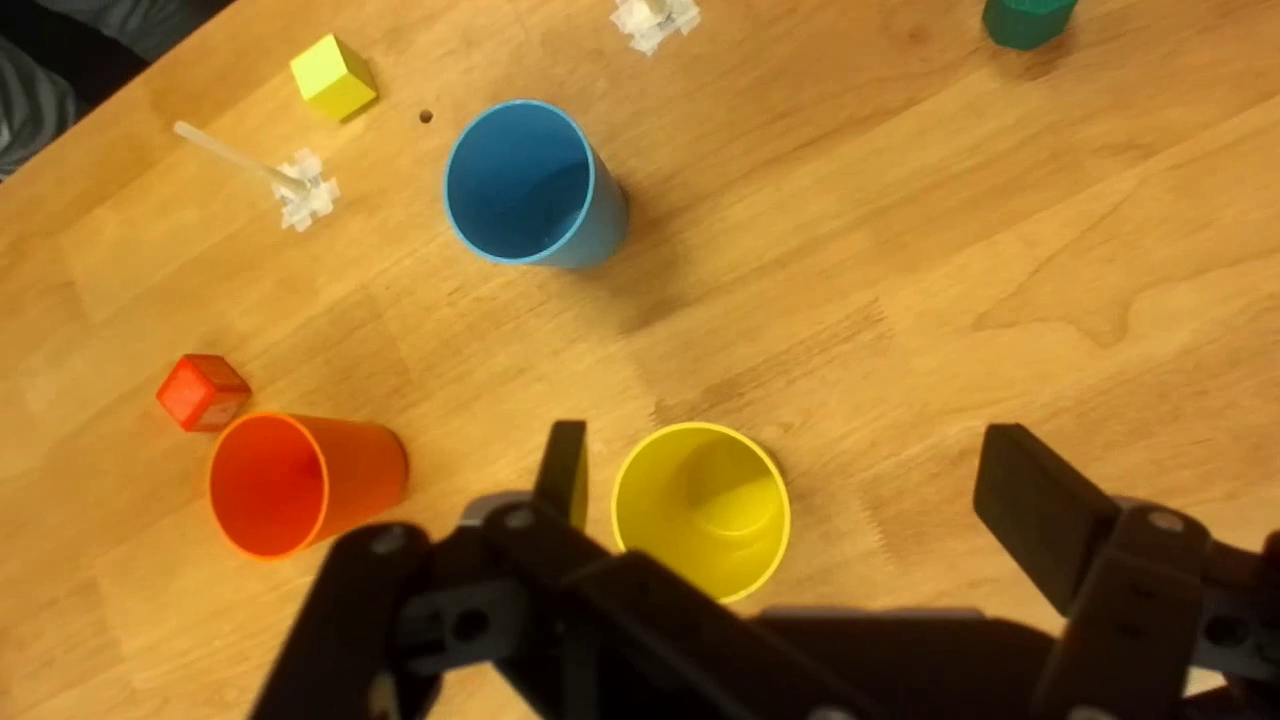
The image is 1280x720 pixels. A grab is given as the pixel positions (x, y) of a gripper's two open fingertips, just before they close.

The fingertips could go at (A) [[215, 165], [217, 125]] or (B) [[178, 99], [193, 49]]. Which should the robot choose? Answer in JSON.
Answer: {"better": "A", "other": "misses"}

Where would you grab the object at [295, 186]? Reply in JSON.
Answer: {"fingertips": [[213, 169], [228, 119]]}

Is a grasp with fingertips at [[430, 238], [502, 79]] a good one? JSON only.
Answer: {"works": false, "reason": "slips"}

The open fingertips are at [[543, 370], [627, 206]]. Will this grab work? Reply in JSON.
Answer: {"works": false, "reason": "slips"}

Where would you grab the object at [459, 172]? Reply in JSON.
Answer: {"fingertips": [[498, 274], [582, 112]]}

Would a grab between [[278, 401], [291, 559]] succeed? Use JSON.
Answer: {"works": true}

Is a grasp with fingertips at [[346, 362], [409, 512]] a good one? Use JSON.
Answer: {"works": false, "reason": "slips"}

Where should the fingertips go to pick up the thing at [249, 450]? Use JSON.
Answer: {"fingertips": [[294, 399], [318, 560]]}

